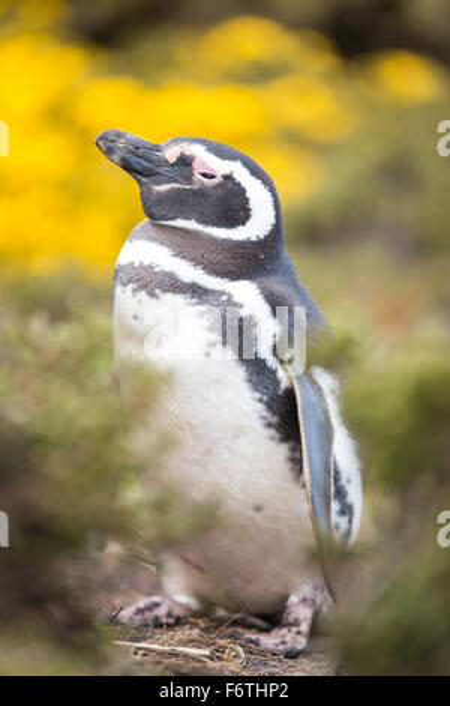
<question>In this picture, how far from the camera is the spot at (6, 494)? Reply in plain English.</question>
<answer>From the lens, the spot at (6, 494) is about 99 centimetres away.</answer>
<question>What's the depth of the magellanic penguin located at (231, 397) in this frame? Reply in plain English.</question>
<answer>The z-distance from the camera to the magellanic penguin located at (231, 397) is 127 centimetres.</answer>
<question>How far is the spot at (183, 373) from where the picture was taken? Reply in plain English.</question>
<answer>The spot at (183, 373) has a depth from the camera of 126 centimetres.</answer>
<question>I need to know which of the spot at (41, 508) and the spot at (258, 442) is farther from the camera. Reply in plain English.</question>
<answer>Of the spot at (41, 508) and the spot at (258, 442), the more remote from the camera is the spot at (258, 442).</answer>
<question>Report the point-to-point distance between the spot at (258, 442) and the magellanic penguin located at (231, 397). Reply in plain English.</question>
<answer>Measured point to point, the spot at (258, 442) and the magellanic penguin located at (231, 397) are 5 centimetres apart.</answer>
